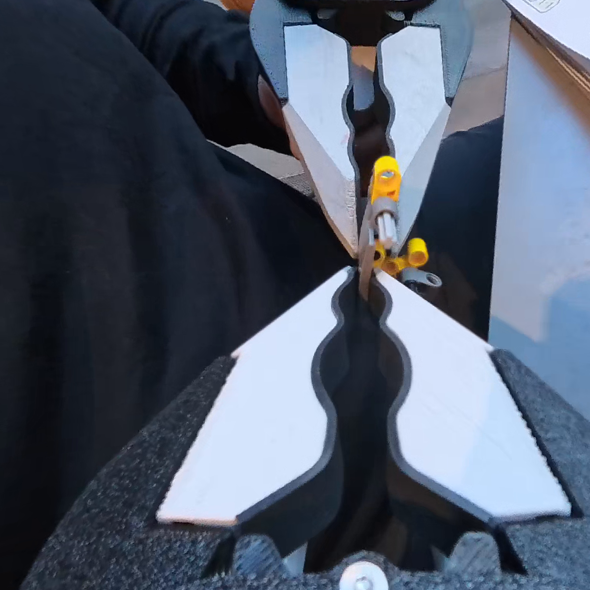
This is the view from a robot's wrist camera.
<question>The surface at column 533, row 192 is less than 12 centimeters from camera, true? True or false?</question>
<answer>false</answer>
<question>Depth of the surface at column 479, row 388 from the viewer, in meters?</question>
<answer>0.080 meters</answer>
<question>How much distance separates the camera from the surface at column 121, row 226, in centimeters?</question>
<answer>19.9 centimeters</answer>
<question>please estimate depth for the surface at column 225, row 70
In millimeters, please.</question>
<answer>298 millimeters</answer>
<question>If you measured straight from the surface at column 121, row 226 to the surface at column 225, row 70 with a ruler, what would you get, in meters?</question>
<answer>0.156 meters</answer>
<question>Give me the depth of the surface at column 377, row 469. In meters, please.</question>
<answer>0.218 meters</answer>
